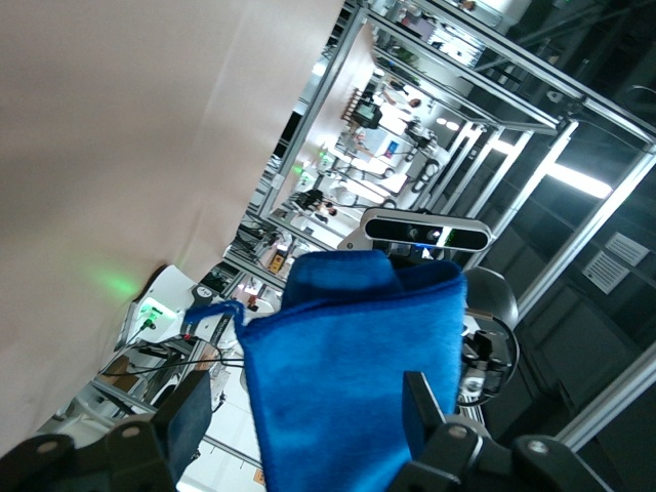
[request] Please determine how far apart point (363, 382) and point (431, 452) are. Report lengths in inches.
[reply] 4.0
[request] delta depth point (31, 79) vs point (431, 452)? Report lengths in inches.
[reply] 9.9
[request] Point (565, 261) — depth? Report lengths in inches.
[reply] 58.2
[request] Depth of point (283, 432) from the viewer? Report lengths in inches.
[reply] 7.7
